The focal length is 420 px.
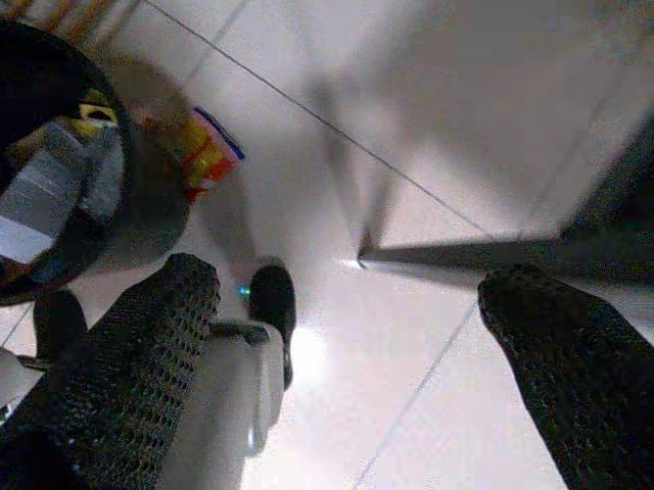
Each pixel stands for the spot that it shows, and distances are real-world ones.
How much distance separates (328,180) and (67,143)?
1.087 ft

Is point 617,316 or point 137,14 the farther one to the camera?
point 137,14

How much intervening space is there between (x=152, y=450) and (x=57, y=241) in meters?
0.42

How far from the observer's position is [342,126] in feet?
2.02

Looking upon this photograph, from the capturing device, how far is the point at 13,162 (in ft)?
1.65

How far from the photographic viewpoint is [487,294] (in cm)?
9.9

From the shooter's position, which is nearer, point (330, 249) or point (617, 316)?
point (617, 316)

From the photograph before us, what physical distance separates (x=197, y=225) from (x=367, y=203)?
0.830 feet

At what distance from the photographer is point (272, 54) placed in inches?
24.11

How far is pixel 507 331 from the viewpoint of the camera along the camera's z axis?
92 millimetres

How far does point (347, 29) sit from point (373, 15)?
4.3 centimetres

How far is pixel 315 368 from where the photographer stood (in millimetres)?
618

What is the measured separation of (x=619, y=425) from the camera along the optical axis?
6.0 centimetres

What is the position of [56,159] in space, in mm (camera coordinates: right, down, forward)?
(-288, -86, 435)

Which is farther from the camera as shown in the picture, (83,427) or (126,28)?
(126,28)

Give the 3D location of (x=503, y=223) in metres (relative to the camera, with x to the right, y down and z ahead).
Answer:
(0.264, -0.027, 0.627)

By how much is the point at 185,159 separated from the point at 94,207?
0.17m

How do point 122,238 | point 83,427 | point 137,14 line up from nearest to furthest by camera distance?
point 83,427
point 122,238
point 137,14

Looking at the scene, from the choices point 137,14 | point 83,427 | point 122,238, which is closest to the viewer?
point 83,427

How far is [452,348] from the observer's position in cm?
62.4

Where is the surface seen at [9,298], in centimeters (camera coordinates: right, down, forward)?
(-31.0, 5.6, 39.9)

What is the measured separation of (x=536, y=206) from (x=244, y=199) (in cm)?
44.3

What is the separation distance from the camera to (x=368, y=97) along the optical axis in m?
0.62
